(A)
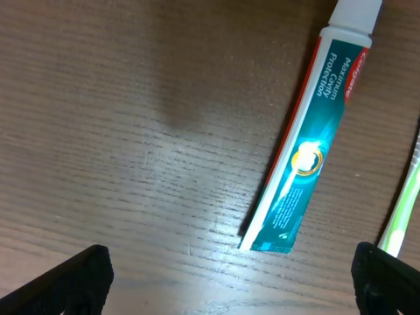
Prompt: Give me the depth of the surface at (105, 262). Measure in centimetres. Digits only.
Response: 9.4

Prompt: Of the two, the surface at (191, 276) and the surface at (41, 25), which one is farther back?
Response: surface at (191, 276)

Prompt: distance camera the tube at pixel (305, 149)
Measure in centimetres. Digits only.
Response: 13.1

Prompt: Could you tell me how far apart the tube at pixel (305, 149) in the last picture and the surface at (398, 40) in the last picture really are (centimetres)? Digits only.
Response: 6.7

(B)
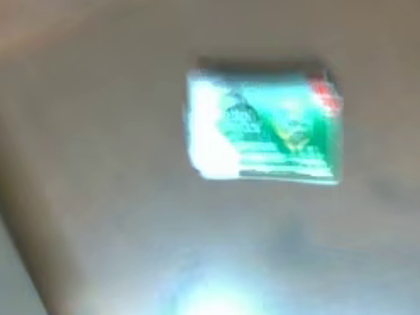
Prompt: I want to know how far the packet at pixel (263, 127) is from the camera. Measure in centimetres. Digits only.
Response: 33.2

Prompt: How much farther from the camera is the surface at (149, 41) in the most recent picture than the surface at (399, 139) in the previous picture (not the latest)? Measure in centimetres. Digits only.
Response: 22.0

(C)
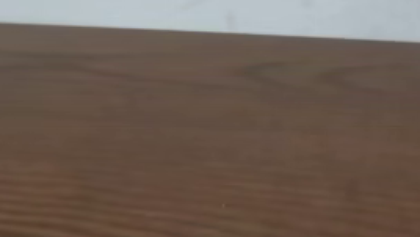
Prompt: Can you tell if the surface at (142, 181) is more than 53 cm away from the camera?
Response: Nope.

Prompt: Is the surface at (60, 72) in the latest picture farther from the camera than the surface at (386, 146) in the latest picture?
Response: Yep.

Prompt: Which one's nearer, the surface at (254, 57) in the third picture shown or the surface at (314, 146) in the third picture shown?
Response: surface at (314, 146) in the third picture shown

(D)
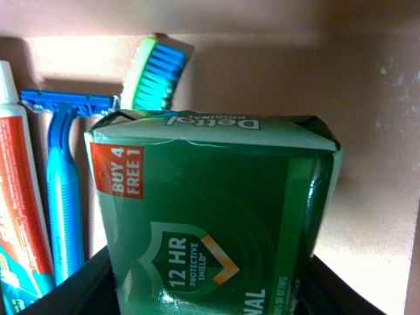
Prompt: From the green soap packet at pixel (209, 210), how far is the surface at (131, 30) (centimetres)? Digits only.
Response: 8.6

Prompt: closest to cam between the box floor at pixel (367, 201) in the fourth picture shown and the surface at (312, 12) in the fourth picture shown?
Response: surface at (312, 12) in the fourth picture shown

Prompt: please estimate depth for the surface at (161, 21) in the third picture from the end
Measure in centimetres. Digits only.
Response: 36.3

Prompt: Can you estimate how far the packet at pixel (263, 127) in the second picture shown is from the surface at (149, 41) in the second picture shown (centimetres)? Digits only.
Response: 9.9

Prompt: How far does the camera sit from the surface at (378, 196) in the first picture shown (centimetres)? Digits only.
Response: 15.8

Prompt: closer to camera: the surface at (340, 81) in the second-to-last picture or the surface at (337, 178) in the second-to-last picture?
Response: surface at (337, 178) in the second-to-last picture

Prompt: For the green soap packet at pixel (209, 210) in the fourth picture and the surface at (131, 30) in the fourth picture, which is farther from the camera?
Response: surface at (131, 30) in the fourth picture

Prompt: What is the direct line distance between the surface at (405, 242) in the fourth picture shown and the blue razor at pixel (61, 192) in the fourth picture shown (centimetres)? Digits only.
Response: 14.4

